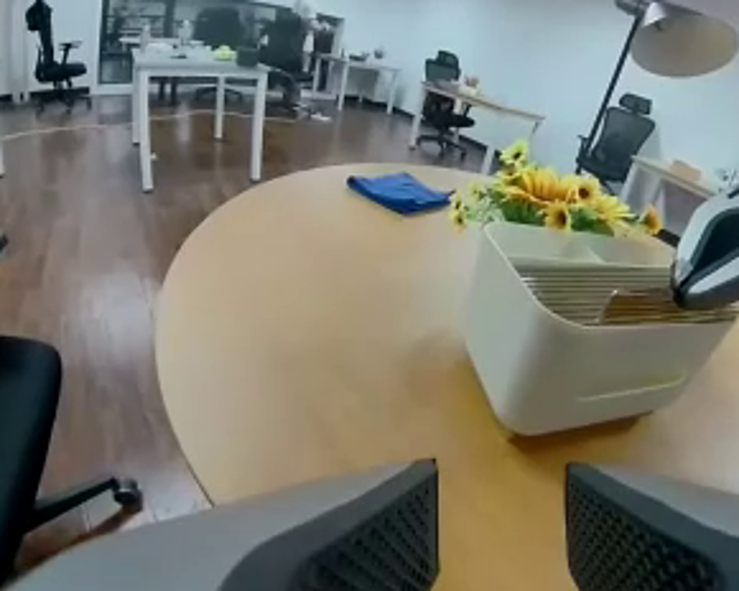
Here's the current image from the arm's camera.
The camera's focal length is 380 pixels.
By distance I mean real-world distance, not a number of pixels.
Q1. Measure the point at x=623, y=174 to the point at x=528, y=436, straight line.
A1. My estimate is 3.45 meters.

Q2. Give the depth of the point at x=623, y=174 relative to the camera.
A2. Roughly 2.77 meters from the viewpoint.

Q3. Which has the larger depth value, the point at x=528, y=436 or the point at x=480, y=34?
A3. The farther one is the point at x=480, y=34.

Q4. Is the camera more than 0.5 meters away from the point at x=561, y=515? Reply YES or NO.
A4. NO.

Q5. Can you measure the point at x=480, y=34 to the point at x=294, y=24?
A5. The distance is about 2.26 meters.

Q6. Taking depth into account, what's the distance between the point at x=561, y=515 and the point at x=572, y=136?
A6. It comes to 4.13 meters.

